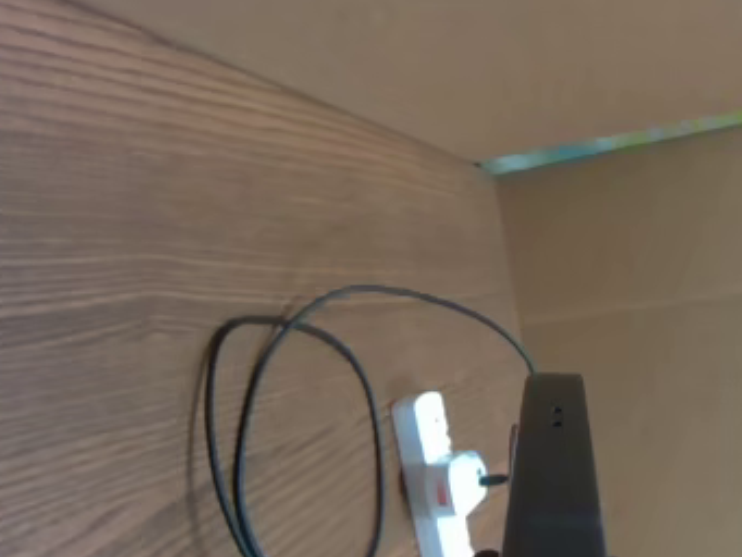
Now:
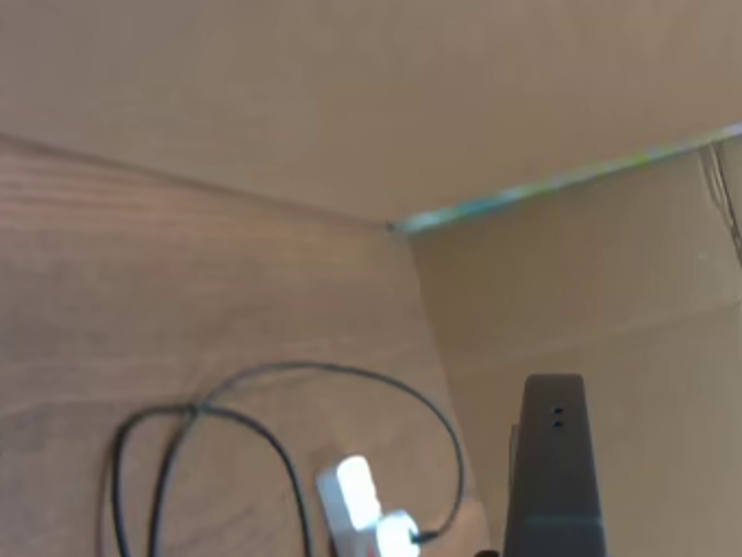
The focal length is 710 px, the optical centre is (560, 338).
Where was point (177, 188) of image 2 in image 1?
[285, 97]
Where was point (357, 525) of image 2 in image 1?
[428, 459]
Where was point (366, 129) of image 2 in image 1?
[481, 53]
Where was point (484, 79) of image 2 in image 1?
[612, 7]
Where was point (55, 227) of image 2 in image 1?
[171, 120]
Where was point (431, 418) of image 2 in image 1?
[503, 364]
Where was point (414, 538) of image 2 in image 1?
[482, 479]
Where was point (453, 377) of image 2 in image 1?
[527, 326]
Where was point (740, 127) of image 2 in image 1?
out of view
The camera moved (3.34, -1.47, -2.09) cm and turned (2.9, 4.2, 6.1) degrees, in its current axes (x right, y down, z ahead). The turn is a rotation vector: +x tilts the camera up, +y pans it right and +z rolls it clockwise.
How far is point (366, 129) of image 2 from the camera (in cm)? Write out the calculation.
Match in image 1: (481, 53)
Lens distortion: small
Without the rotation = (481, 53) rotated by (-2.9, -4.2, -6.1) degrees = (402, 103)
Disparity in x = 402 − 366 = 36 px
Pixels from centre = 402 − 560 = -158 px
Depth = (focal length × move right − pixels from centre × move ahead) ÷ disparity = (710 × 3.34 − (-158) × (-2.09)) ÷ 36 = (2371.4 − 330.22) ÷ 36 = 2041.18 ÷ 36 = 56.7 cm
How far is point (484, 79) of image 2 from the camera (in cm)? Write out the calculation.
Match in image 1: (612, 7)
Lens distortion: small
Without the rotation = (612, 7) rotated by (-2.9, -4.2, -6.1) degrees = (527, 49)
Disparity in x = 527 − 484 = 43 px
Pixels from centre = 527 − 560 = -33 px
Depth = (focal length × move right − pixels from centre × move ahead) ÷ disparity = (710 × 3.34 − (-33) × (-2.09)) ÷ 43 = (2371.4 − 68.97) ÷ 43 = 2302.43 ÷ 43 = 53.5 cm
